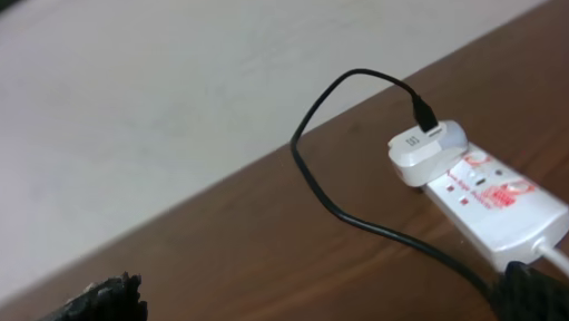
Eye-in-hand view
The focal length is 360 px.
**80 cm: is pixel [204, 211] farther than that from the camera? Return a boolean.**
false

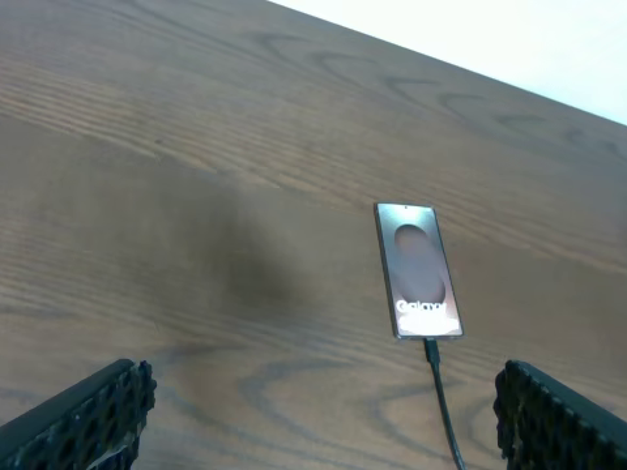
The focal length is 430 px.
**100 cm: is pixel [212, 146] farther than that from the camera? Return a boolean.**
false

